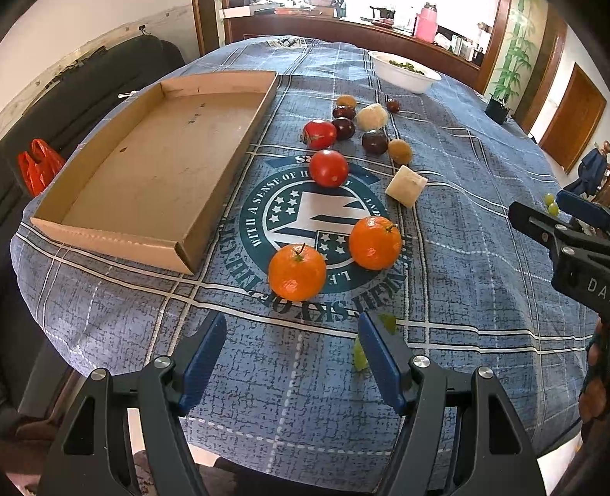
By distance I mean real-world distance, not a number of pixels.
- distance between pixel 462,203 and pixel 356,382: 19.0 centimeters.
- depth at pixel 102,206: 17.0 centimeters.
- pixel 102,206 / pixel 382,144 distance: 29.0 centimeters.
